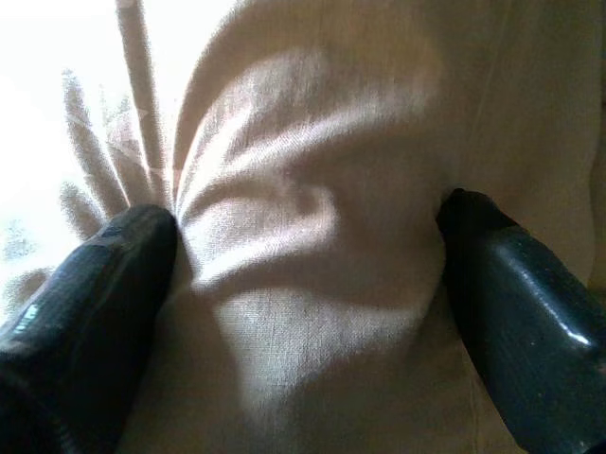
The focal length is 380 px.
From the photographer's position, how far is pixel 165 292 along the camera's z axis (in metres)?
0.084

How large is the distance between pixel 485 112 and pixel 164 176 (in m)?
0.079

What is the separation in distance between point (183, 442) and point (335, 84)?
0.243 feet

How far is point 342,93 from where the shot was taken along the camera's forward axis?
73mm

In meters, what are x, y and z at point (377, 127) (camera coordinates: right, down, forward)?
(0.015, -0.018, 0.073)

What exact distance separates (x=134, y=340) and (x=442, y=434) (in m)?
0.067

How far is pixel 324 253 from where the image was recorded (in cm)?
7.4

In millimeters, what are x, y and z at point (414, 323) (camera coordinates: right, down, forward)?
(22, 20, 73)

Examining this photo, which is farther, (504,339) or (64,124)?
(64,124)

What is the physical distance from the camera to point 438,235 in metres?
0.084

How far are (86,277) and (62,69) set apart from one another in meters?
0.068

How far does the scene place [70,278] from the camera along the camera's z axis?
2.39 inches

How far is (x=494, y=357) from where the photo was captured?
2.78 inches

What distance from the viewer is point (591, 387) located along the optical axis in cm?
5.0

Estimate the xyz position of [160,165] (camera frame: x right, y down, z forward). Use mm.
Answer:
(-34, -13, 92)

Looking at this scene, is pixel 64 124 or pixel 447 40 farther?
pixel 64 124

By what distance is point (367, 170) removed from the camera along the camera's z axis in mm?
75

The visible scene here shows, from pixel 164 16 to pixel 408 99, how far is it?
2.29 inches

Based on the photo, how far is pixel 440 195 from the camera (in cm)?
8.5

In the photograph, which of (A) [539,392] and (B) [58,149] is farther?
(B) [58,149]
